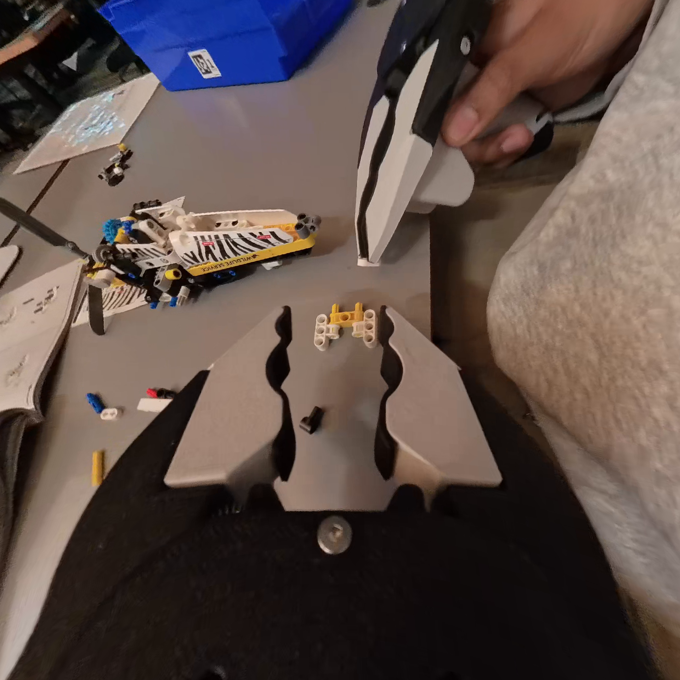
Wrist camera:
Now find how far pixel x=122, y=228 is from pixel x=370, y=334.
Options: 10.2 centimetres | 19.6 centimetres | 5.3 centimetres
19.6 centimetres
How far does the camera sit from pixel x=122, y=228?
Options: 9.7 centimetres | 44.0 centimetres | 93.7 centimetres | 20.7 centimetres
20.7 centimetres
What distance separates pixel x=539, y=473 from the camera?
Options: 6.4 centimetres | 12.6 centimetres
6.4 centimetres
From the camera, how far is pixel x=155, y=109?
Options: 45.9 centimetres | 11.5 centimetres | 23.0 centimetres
45.9 centimetres
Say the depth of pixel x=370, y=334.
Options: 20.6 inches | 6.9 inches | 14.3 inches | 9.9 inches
6.9 inches
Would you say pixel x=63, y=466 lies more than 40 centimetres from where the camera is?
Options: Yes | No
No
